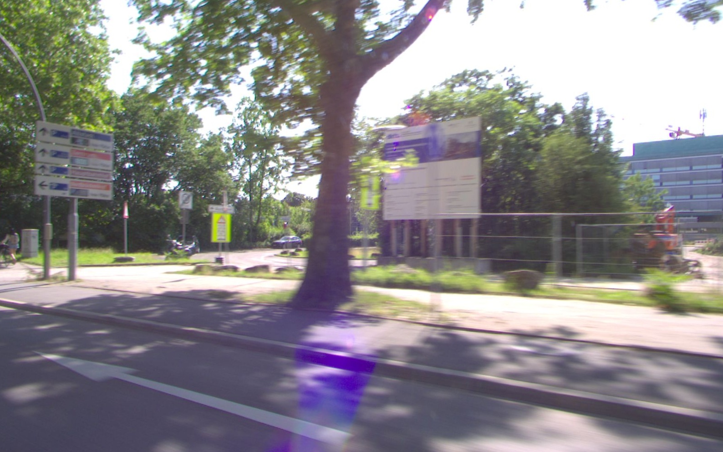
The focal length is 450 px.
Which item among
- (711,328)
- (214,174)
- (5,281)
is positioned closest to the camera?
(711,328)

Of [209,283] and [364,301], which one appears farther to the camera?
[209,283]

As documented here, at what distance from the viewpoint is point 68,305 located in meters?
9.40

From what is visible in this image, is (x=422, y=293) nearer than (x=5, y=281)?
Yes

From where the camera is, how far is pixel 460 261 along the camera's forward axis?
18958 mm

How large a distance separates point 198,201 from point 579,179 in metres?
31.7

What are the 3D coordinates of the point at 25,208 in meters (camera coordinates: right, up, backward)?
(-21.82, 1.09, -29.51)

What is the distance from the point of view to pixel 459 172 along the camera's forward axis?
19810mm

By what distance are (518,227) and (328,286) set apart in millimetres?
15155

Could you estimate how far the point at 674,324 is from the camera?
7075mm

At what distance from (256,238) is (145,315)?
49.6 meters

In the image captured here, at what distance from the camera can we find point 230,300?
954cm

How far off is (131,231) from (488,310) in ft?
104

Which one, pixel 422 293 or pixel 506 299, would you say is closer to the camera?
pixel 506 299

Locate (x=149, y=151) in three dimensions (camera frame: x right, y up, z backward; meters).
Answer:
(-17.57, 5.88, -37.38)

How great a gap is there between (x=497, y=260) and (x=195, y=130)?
32762 mm

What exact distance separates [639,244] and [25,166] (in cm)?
3348

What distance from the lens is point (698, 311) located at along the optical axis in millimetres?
8133

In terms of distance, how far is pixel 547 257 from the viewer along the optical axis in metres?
18.9

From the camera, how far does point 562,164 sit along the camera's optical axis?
19.8m

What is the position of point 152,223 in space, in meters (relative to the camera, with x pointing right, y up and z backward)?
(-15.81, 0.19, -34.19)

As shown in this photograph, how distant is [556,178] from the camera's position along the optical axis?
22103mm

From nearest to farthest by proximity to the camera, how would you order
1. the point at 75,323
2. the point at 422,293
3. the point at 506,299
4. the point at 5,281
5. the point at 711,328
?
the point at 711,328, the point at 75,323, the point at 506,299, the point at 422,293, the point at 5,281
